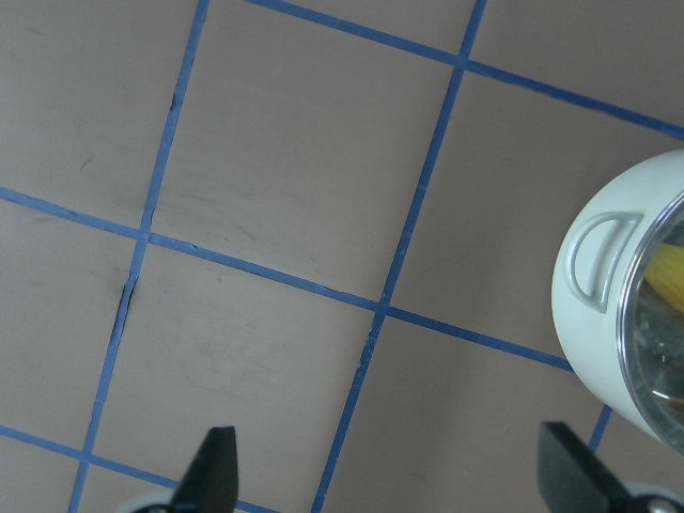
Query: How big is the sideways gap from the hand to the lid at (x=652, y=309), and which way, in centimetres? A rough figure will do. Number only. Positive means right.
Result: +25
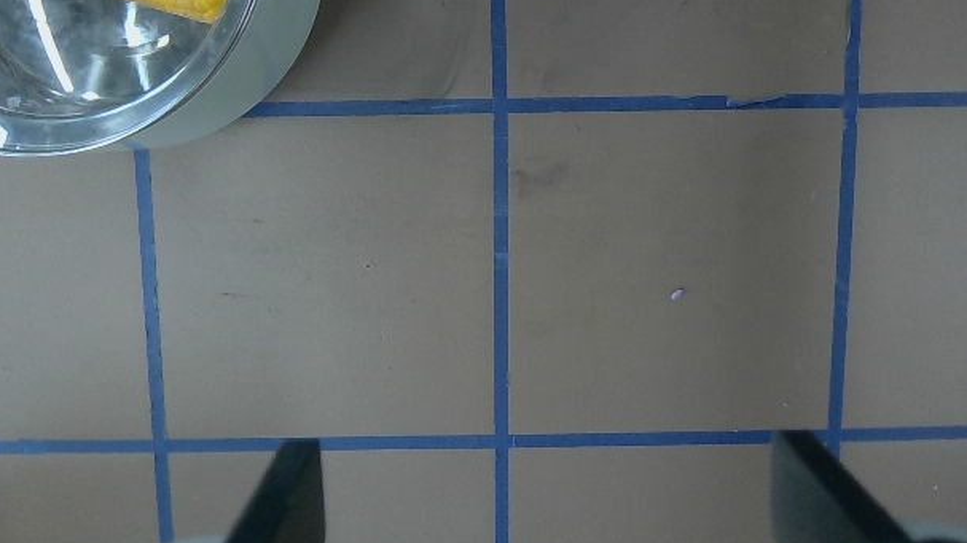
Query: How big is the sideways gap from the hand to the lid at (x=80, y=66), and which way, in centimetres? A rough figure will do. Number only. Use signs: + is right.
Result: -26
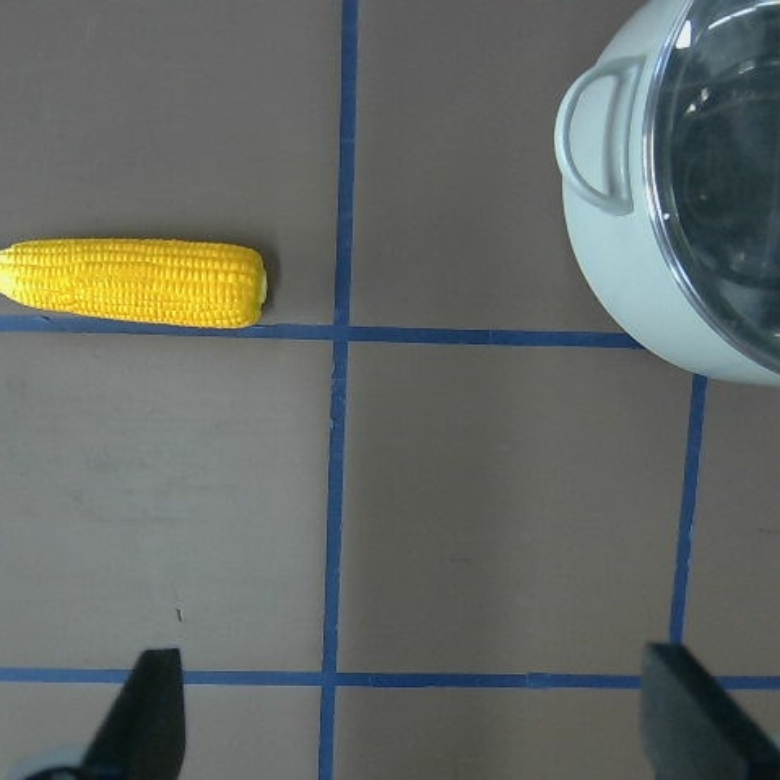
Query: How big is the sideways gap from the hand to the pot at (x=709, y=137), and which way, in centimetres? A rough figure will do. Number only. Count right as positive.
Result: +20
